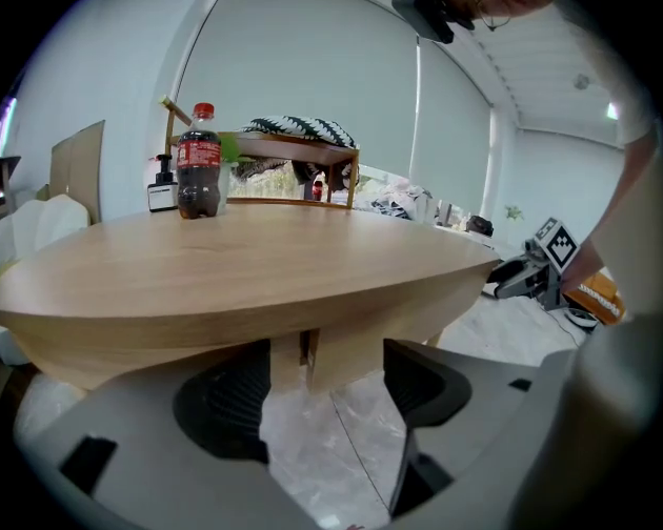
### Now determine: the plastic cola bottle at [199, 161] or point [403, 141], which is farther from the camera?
Point [403, 141] is further.

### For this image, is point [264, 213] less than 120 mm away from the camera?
no

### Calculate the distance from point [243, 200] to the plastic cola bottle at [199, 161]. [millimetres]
Around 338 mm.

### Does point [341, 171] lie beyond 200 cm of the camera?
no

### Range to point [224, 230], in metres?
Point [224, 230] sits about 0.126 m away.

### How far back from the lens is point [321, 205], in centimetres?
Somewhere near 54.9 cm.

